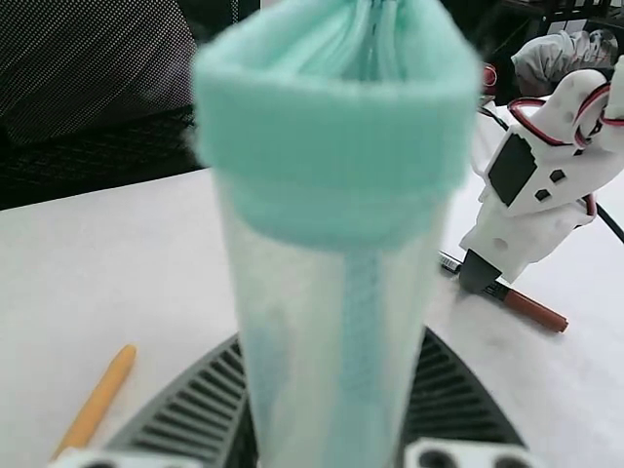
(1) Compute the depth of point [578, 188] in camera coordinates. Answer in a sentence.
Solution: It's 25.4 cm away.
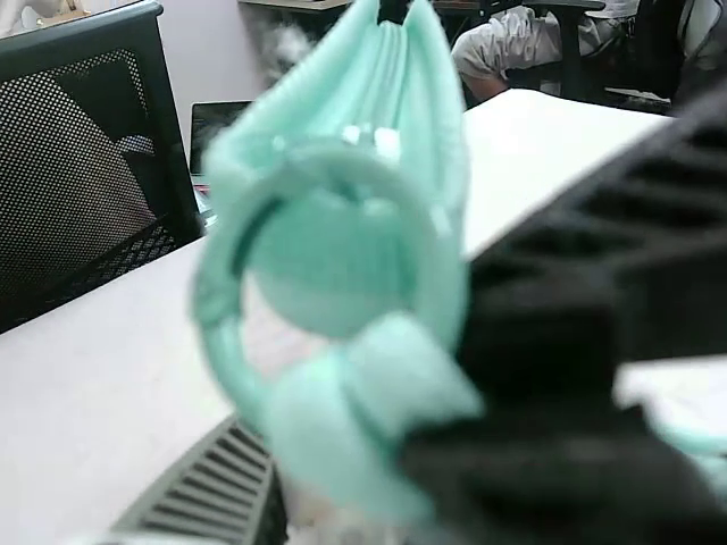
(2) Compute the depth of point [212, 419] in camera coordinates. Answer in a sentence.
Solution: It's 30.9 cm away.
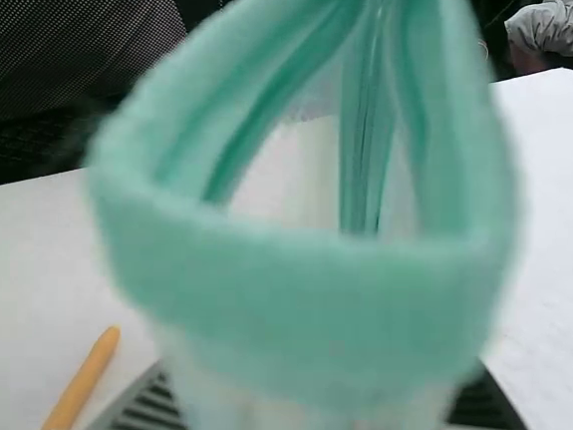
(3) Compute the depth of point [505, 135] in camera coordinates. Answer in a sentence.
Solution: It's 50.5 cm away.
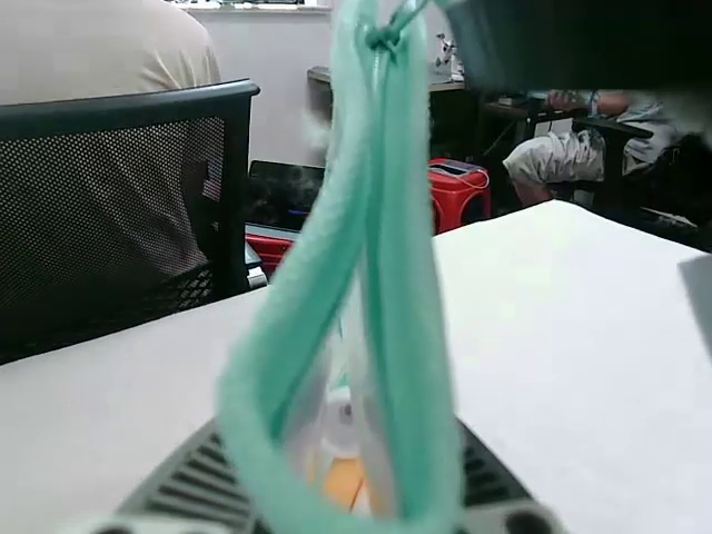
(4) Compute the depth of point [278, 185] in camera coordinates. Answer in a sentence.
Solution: It's 159.8 cm away.
